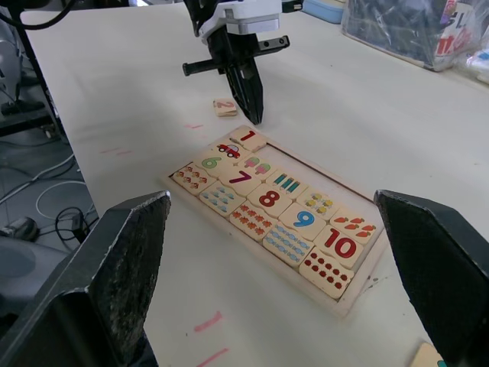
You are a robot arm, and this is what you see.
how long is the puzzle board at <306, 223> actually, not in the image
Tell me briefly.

Best guess, 0.193 m.

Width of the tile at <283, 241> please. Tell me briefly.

About 0.034 m across.

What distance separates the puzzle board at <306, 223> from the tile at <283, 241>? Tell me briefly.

~0.029 m

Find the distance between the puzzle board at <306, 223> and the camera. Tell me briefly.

Maybe 0.257 m.

